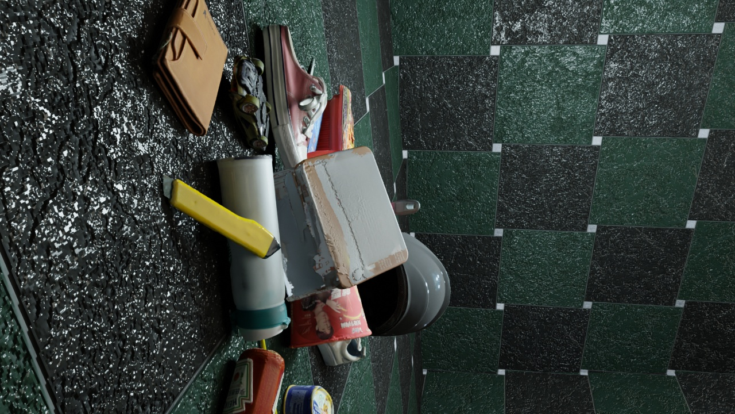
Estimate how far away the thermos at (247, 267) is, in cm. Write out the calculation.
Edge pixels: (243, 157), (263, 339)
Physical size across the line of sight: about 22.6 cm
Size in the image = sqrt((263 - 243)^2 + (339 - 157)^2) = 183 px
Focal length: about 530 px
Distance from the camera = focal length * physical size / size in the image = 530 * 22.6 / 183 = 65.5 cm
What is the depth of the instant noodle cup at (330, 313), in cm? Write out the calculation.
Edge pixels: (290, 324), (364, 312)
Physical size across the line of sight: about 12.5 cm
Size in the image = sqrt((364 - 290)^2 + (324 - 312)^2) = 75 px
Distance from the camera = focal length * physical size / size in the image = 530 * 12.5 / 75 = 88.3 cm
